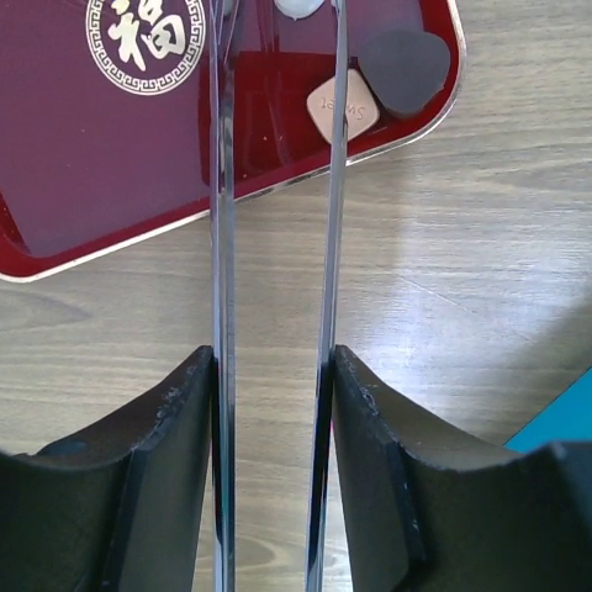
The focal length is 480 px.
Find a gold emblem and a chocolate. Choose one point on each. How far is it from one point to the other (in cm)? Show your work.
Gold emblem: pixel (146, 43), depth ≈ 21.0 cm
Chocolate: pixel (403, 64), depth ≈ 18.0 cm
Offset across the image ≈ 10.8 cm
Depth offset = 21.0 − 18.0 = 3.0 cm
Distance = √(offset across the image² + depth offset²) = √(10.8² + 3.0²) = 11.2 cm
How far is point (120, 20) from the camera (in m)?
0.209
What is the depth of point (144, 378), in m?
0.260
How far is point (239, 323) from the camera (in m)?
0.242
